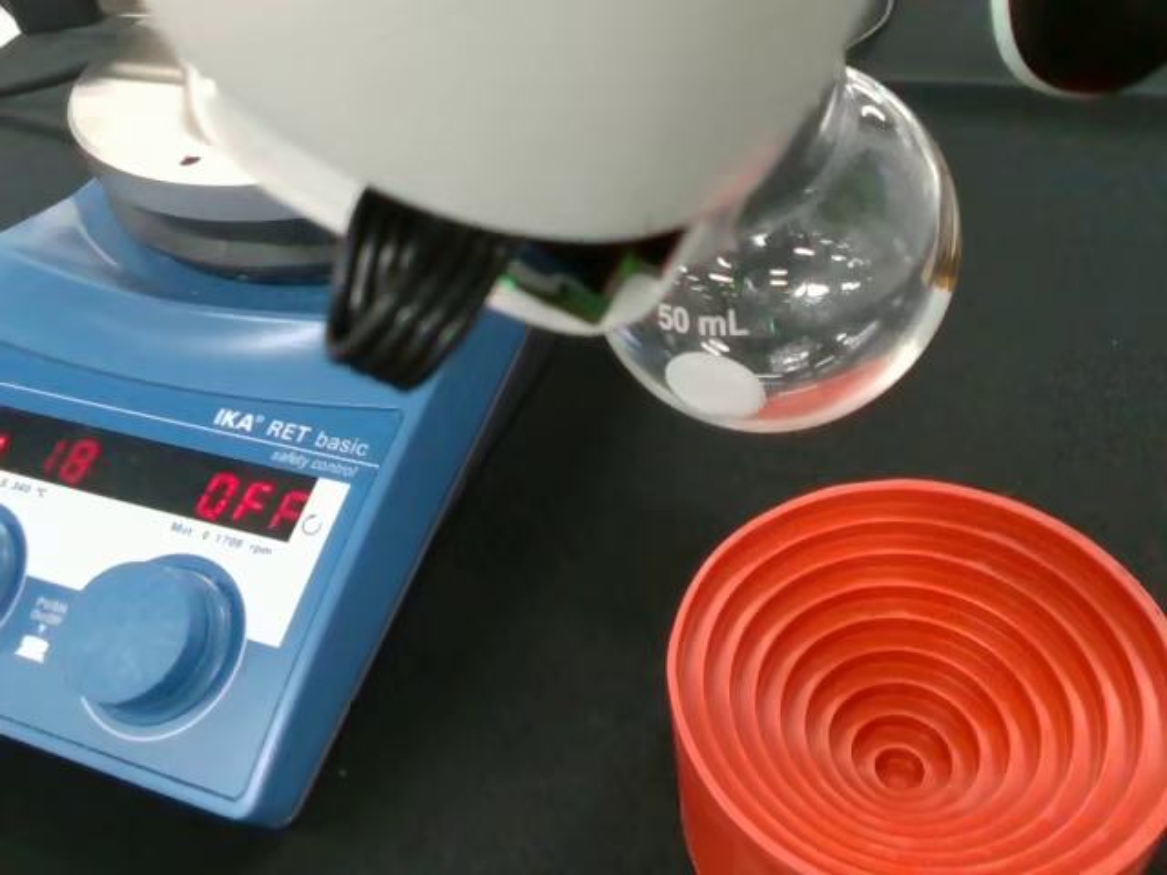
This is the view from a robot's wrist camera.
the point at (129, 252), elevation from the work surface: 6 cm
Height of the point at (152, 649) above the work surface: 4 cm
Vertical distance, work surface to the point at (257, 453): 5 cm
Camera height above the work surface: 23 cm
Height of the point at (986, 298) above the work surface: 0 cm
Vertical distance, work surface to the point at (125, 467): 5 cm
